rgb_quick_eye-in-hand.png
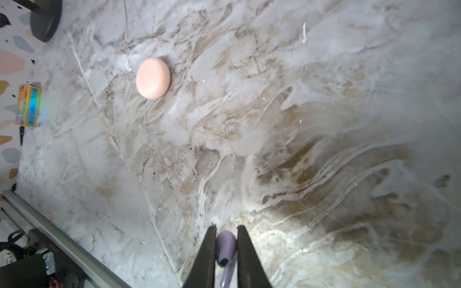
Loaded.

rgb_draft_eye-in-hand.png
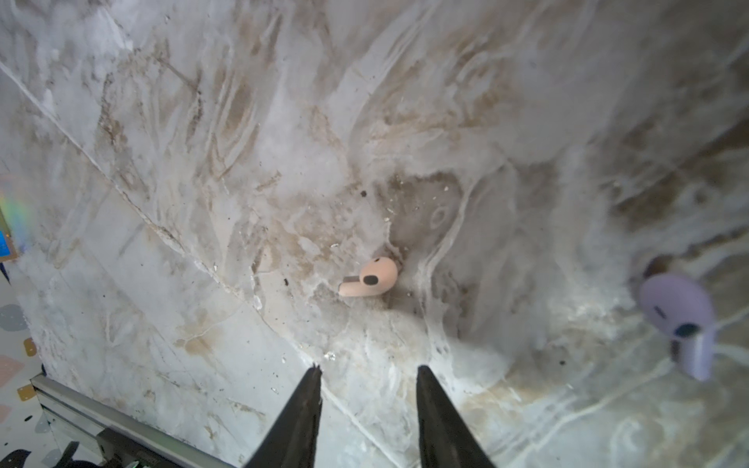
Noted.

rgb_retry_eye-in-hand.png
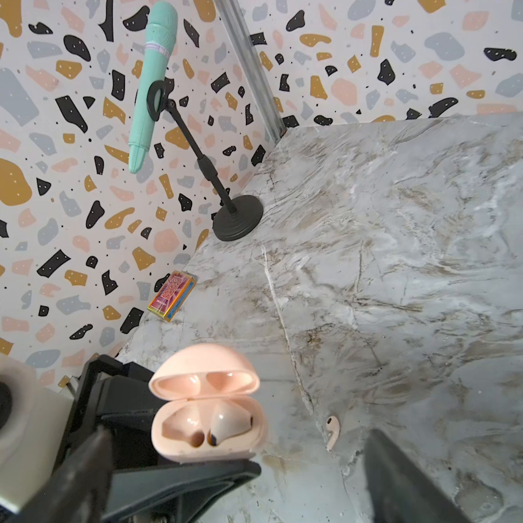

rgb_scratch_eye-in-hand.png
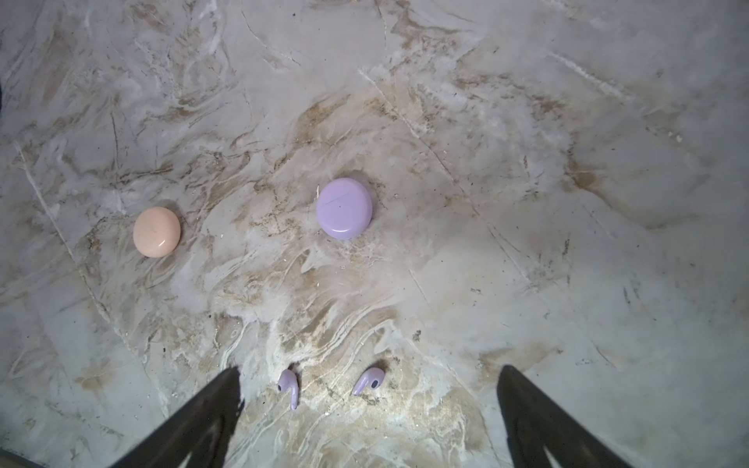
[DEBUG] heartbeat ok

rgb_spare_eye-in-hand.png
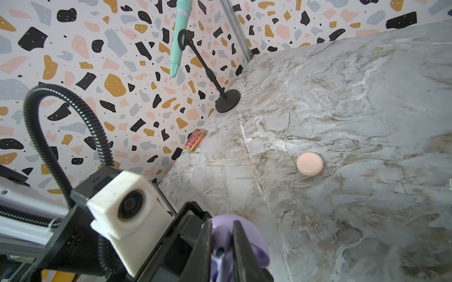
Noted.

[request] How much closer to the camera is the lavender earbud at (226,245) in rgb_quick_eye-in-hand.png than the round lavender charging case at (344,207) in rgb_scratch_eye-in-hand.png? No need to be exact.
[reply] 0.13 metres
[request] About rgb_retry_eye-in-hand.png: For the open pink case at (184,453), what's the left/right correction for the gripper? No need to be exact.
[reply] 0.02 metres left
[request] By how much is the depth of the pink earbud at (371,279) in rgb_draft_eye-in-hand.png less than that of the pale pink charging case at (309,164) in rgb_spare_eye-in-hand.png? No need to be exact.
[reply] 0.21 metres
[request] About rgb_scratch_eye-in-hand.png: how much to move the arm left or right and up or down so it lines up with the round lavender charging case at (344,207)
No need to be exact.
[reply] 0.02 metres left and 0.00 metres up
